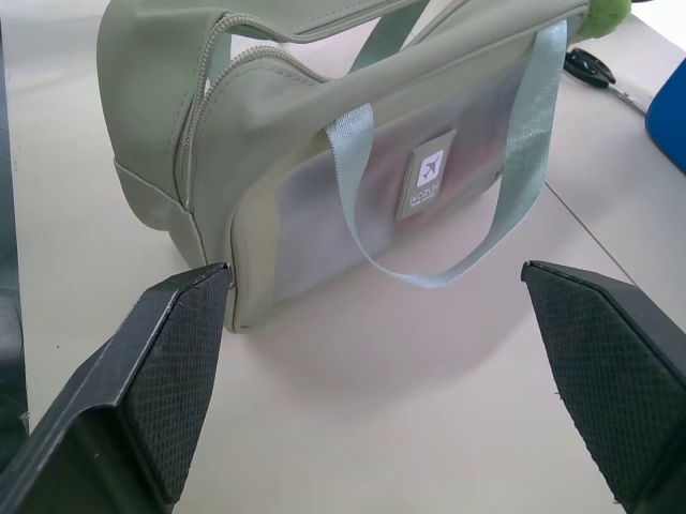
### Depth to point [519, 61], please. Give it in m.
0.208 meters

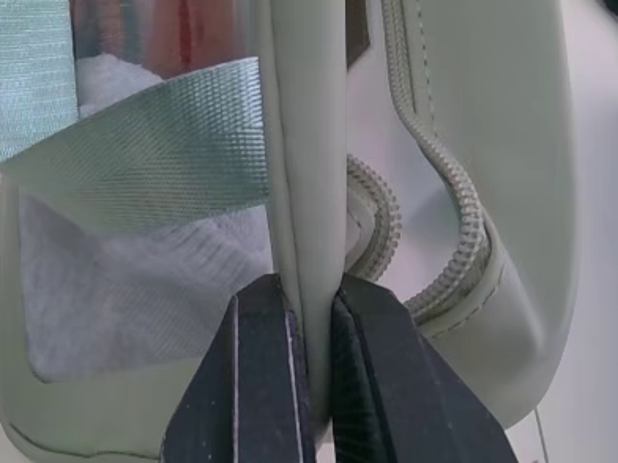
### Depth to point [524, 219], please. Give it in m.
0.115 meters

